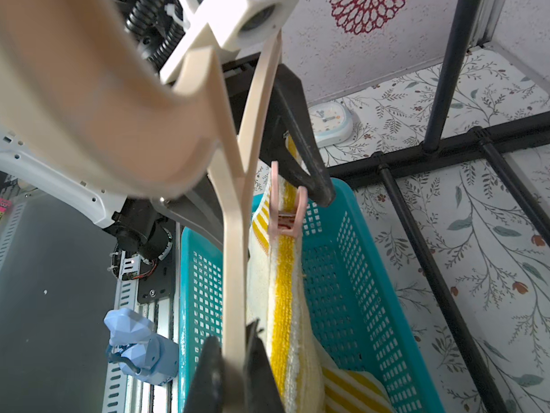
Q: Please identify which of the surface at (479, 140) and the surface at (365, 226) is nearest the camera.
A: surface at (365, 226)
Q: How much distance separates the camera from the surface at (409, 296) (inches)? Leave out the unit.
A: 18.6
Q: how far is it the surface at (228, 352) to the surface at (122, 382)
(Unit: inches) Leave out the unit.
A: 20.0
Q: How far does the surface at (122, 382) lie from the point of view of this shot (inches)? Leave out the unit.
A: 18.7
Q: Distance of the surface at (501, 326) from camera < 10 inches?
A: No.
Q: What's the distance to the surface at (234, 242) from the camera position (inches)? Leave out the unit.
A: 4.1
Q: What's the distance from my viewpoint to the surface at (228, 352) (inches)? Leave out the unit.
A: 3.4
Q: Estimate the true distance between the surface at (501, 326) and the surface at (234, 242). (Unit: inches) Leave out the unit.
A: 18.1
